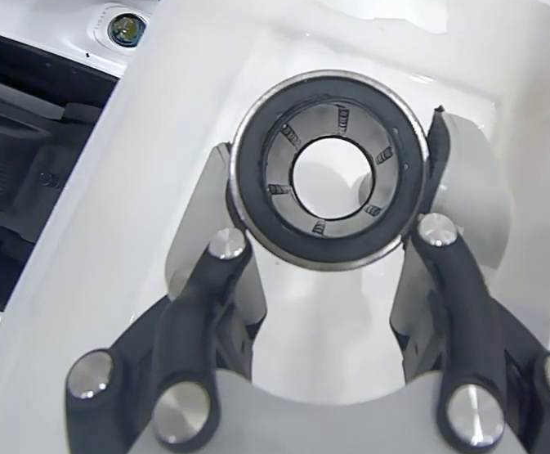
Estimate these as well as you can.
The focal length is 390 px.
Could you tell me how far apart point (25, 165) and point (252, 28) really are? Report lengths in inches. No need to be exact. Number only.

19

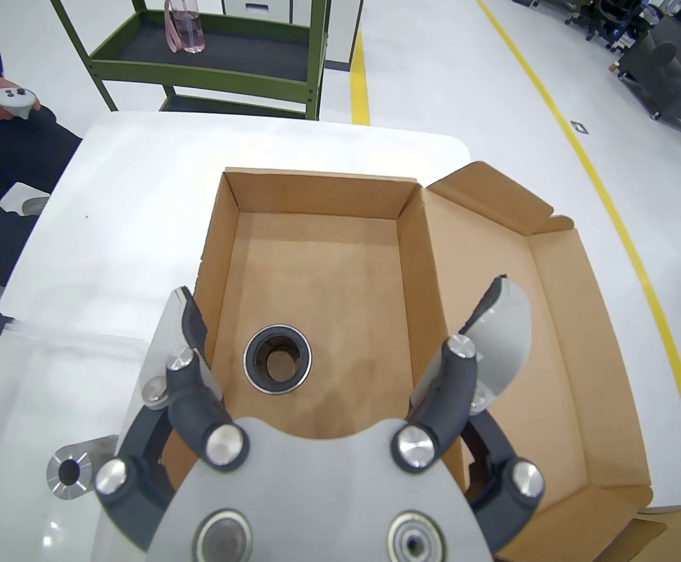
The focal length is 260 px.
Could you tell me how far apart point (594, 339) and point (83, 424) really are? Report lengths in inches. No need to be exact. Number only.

21

